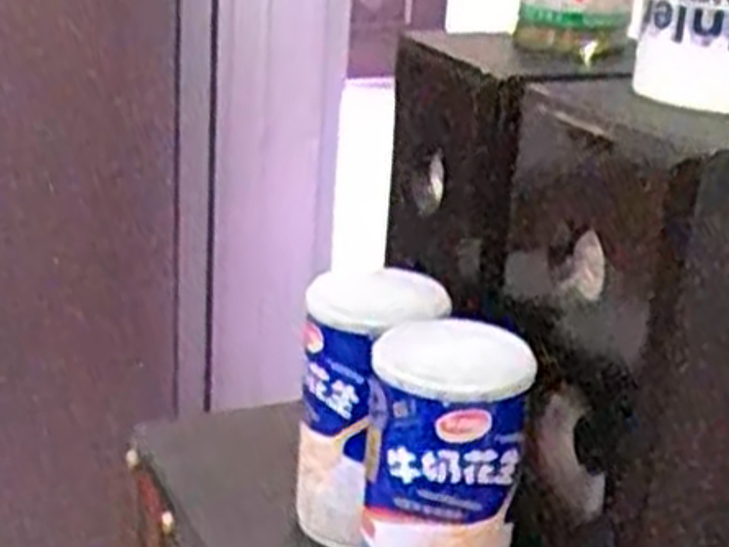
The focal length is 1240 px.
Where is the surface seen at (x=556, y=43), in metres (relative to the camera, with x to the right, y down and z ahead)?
(0.094, -0.113, 0.633)

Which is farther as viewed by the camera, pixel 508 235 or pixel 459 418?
pixel 508 235

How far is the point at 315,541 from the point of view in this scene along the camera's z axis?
0.593 metres

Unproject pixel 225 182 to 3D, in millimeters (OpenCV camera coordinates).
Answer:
(-217, -140, 1927)

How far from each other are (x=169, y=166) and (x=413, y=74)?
1.310 metres

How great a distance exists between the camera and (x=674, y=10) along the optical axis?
50.4cm

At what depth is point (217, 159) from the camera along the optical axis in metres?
1.905

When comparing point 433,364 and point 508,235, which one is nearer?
point 433,364

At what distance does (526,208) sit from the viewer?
55.7cm

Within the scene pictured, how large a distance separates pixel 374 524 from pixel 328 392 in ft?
0.231

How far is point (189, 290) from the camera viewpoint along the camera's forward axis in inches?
78.46

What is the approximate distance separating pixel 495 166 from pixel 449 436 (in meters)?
0.148

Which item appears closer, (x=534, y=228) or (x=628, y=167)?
(x=628, y=167)

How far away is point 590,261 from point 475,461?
9.6 centimetres

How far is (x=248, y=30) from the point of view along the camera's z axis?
1771 mm

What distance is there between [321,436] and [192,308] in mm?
1459

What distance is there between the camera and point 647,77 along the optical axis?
1.725 feet

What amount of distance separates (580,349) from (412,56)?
18.5 centimetres

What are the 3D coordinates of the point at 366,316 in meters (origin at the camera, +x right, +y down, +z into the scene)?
(0.000, 0.020, 0.550)

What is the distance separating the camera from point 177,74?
69.57 inches

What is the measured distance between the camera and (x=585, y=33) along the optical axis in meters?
0.630
